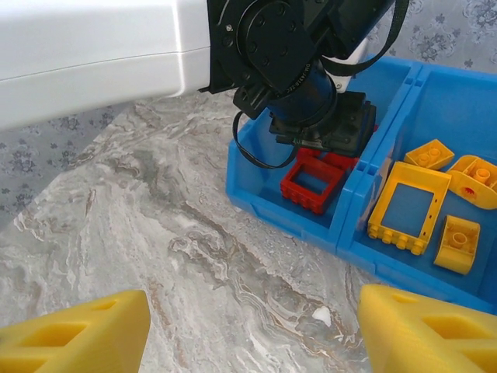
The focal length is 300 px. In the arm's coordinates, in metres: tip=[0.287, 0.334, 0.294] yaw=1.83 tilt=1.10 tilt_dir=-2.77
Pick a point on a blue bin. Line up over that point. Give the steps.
Blue bin: pixel (257, 183)
Going straight down, the gripper lands: below the image
Error right in the image ~ -0.044 m
Error up in the image ~ 0.230 m
Image right, in the arm's axes = (cos(yaw), sin(yaw)) = (cos(1.83), sin(1.83)) = (-0.256, 0.967)
Image up, in the arm's axes = (-sin(yaw), cos(yaw)) = (-0.967, -0.256)
Move = error right * image right + error up * image up = -0.044 * (-0.256, 0.967) + 0.230 * (-0.967, -0.256) = (-0.211, -0.101) m
Target = tip + move = (0.287, 0.334) + (-0.211, -0.101) = (0.076, 0.233) m
Length of the move = sqrt((-0.211)**2 + (-0.101)**2) = 0.234 m
Lined up before moving (within 0.02 m)? 0.234 >= 0.02, so no
